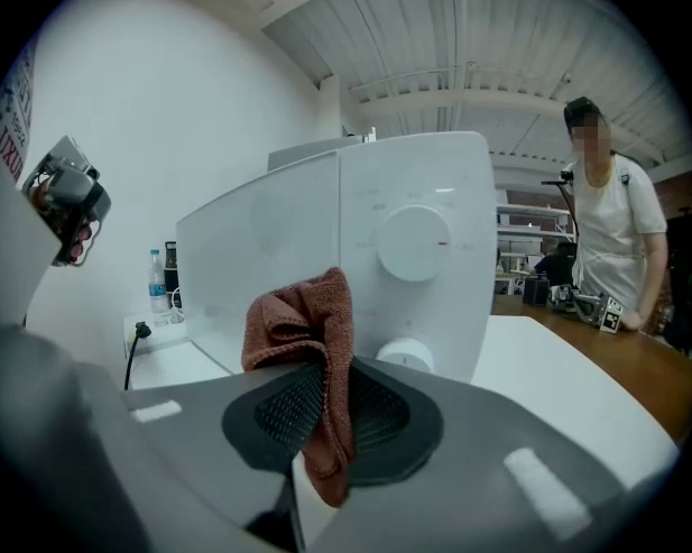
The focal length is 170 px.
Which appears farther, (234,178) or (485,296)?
(234,178)

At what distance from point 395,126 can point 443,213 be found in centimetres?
305.6

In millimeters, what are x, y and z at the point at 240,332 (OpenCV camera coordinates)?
(-132, 71, 186)

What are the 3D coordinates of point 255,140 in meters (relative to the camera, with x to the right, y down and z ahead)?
(-0.531, -0.800, 0.759)

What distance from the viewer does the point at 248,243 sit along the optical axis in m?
0.153

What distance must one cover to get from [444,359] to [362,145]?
155 mm

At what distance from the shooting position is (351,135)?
820mm

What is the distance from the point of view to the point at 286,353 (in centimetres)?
9.4

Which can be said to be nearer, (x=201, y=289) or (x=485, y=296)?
(x=485, y=296)

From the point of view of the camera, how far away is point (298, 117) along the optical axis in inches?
41.34

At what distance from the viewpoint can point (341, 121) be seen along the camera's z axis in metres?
1.244

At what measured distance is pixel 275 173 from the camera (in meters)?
0.130

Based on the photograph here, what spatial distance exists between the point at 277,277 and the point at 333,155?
4.29 inches

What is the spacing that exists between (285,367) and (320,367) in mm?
20

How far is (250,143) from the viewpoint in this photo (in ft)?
2.419

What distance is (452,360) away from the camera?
9.7cm

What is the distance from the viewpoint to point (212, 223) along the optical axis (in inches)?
7.07

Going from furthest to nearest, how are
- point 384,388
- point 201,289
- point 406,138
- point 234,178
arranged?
1. point 234,178
2. point 201,289
3. point 406,138
4. point 384,388

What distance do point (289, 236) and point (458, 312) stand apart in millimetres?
132

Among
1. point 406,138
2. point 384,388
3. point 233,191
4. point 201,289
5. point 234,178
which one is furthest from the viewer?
point 234,178

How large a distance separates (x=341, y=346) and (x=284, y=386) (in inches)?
1.57

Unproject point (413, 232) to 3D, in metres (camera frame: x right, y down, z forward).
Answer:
(0.035, -0.022, 0.083)

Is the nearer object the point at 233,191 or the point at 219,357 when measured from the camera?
the point at 233,191
